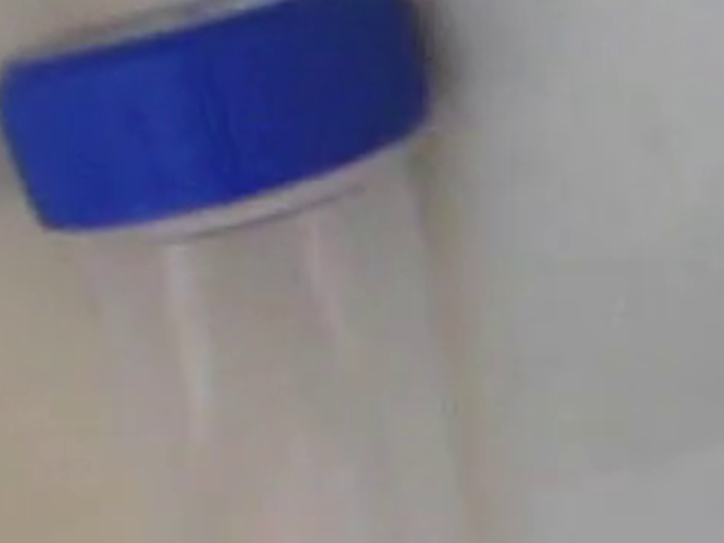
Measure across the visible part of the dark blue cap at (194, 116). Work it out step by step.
Physical span ≈ 3.1 cm
Edge pixels: (11, 162), (427, 58)
Apparent span = sqrt((427 - 11)^2 + (162 - 58)^2) = 429 px
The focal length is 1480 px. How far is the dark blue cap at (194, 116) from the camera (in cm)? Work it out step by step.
Distance from the camera = focal length * physical span / apparent span = 1480 * 3.1 / 429 = 10.7 cm
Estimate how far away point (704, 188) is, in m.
0.116
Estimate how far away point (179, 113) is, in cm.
10.1
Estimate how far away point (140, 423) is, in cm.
13.3
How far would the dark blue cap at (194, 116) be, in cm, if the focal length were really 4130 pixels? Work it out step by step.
Distance from the camera = focal length * physical span / apparent span = 4130 * 3.1 / 429 = 29.8 cm
